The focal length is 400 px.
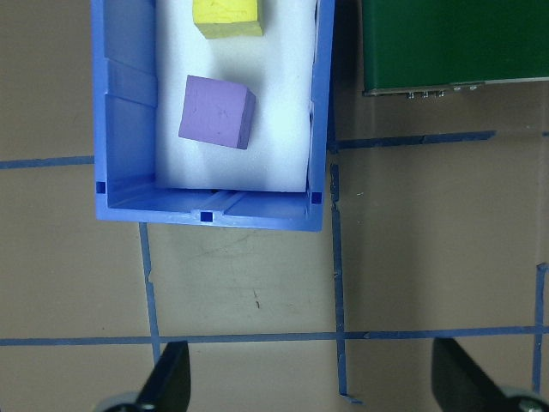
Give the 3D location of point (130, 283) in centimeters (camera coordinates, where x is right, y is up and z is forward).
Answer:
(-19.0, -10.0, 51.4)

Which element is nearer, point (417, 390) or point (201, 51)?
point (201, 51)

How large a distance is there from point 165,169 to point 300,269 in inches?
7.87

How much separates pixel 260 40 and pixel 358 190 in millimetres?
201

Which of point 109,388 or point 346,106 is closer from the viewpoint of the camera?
point 346,106

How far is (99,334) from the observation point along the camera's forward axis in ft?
1.737

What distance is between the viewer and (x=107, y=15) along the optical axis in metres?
0.340

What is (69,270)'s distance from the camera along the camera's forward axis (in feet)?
1.702

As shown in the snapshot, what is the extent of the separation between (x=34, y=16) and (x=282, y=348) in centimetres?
50.6

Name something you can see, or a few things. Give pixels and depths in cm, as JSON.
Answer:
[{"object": "yellow block", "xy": [226, 17], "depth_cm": 36.8}, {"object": "purple block", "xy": [217, 111], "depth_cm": 37.8}]

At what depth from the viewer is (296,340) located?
507 mm

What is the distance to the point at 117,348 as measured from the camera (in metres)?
0.530

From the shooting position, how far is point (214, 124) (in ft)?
1.248

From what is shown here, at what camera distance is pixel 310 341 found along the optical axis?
50.5cm

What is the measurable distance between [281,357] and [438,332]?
199 mm

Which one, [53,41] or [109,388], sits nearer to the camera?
[53,41]

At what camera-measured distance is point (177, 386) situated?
0.125 metres

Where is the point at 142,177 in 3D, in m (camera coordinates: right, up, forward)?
(-0.144, 0.031, 0.422)
